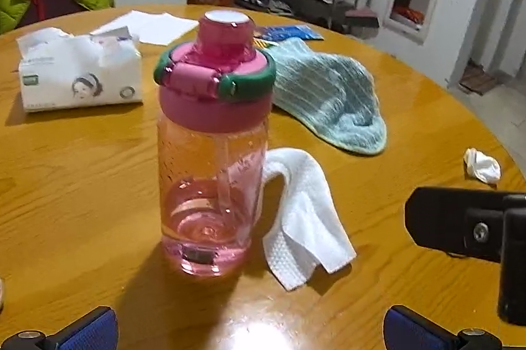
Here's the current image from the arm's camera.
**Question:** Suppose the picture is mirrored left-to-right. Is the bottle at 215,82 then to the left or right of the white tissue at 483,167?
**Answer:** Right

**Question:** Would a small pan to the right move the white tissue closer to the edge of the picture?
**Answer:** No

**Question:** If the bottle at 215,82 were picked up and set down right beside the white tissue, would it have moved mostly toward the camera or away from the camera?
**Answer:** Away from the camera

